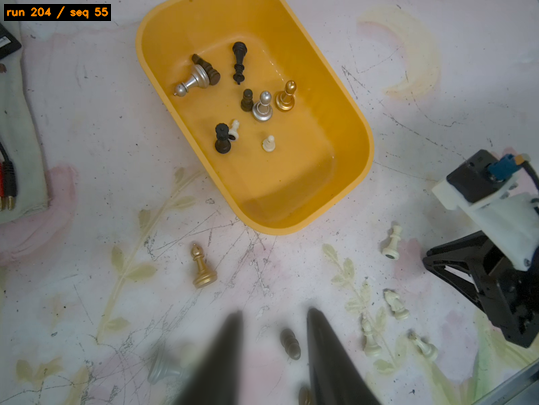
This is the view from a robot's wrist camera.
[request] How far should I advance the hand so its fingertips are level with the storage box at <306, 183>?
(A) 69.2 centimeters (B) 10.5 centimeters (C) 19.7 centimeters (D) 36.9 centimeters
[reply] C
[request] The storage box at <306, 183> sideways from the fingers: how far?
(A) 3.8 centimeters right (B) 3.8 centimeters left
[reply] A
